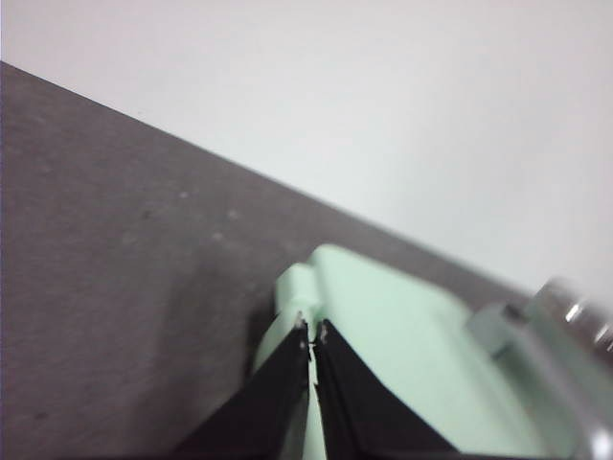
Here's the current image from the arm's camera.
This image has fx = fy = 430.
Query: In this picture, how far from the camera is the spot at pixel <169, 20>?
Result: It's about 60.0 centimetres away.
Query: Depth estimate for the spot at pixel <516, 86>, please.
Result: Maybe 72.0 centimetres.
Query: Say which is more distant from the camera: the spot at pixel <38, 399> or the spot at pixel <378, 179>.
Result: The spot at pixel <378, 179>, I'd say.
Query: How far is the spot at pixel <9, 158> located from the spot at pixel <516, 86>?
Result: roughly 71.2 centimetres
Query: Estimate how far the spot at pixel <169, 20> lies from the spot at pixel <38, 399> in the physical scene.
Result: Best guess: 53.1 centimetres.
